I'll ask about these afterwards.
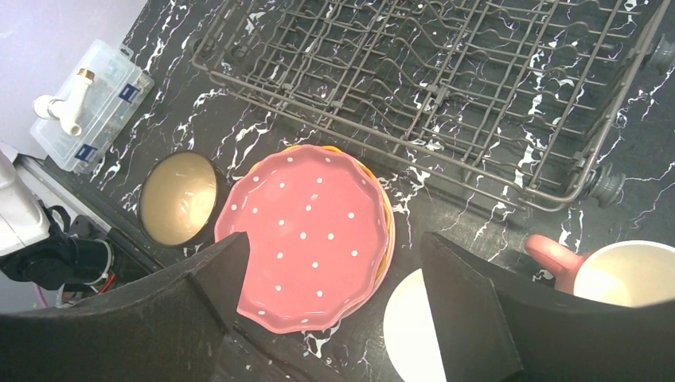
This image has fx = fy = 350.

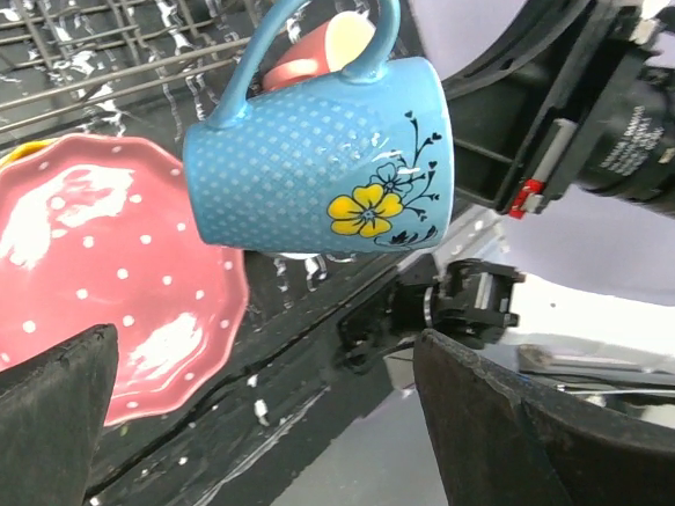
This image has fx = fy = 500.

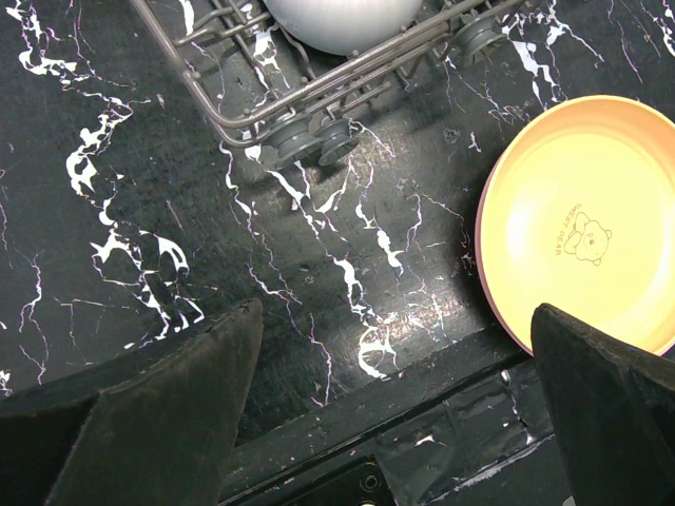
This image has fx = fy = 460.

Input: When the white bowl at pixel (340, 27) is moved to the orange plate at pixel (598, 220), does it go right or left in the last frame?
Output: right
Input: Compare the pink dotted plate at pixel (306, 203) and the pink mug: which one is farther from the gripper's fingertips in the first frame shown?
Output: the pink mug
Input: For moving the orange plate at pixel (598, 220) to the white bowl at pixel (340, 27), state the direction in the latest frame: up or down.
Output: up
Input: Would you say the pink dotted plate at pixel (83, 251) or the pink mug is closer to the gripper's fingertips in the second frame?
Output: the pink dotted plate
